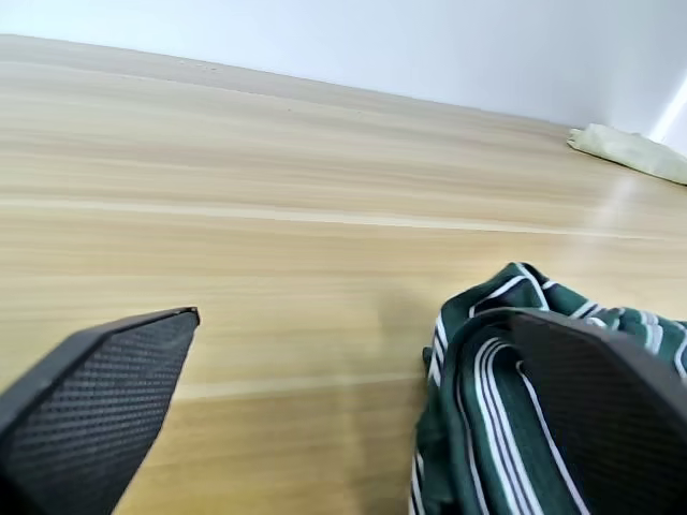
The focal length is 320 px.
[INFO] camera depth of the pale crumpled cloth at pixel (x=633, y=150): 55.0 centimetres
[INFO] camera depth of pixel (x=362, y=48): 49.9 centimetres
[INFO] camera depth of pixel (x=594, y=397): 6.1 centimetres
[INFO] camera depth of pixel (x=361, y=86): 54.0 centimetres
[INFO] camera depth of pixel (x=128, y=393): 6.6 centimetres
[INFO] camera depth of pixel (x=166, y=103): 35.2 centimetres
